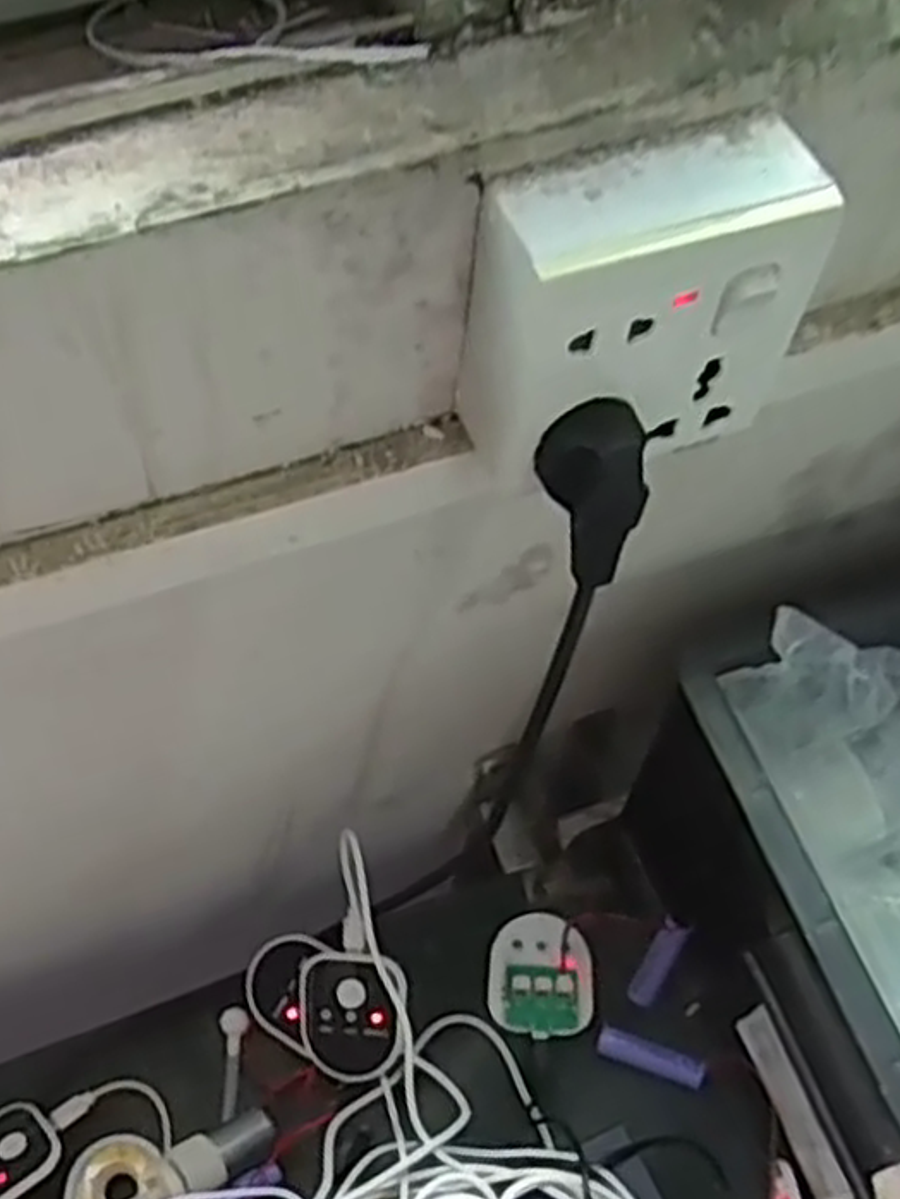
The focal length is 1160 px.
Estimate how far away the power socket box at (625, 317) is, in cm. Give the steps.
Opposite edges: (474, 239), (835, 239)
True size ≈ 10.4 cm
Size in the image = 835 - 474 = 361 px
Depth = focal length × true size / size in the image = 1160 × 10.4 / 361 = 33.4 cm
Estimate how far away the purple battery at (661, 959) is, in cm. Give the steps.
Opposite edges: (679, 924), (636, 1006)
True size ≈ 4.4 cm
Size in the image = √((679 - 636)² + (1006 - 924)²) = 93 px
Depth = focal length × true size / size in the image = 1160 × 4.4 / 93 = 54.9 cm
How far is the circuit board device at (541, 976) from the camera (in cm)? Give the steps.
Opposite edges: (541, 911), (541, 1040)
True size ≈ 6.3 cm
Size in the image = 1040 - 911 = 129 px
Depth = focal length × true size / size in the image = 1160 × 6.3 / 129 = 56.7 cm
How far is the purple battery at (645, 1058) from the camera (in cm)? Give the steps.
Opposite edges: (597, 1038), (706, 1077)
True size ≈ 5.5 cm
Size in the image = √((706 - 597)² + (1077 - 1038)²) = 116 px
Depth = focal length × true size / size in the image = 1160 × 5.5 / 116 = 55.0 cm
